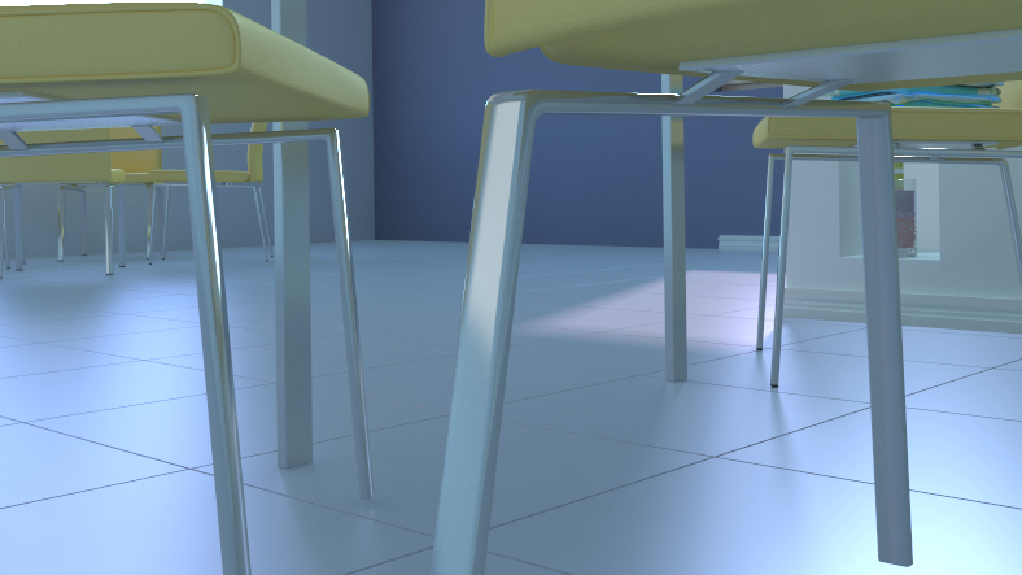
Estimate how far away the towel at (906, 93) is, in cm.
172.5
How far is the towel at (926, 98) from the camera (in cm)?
172.3
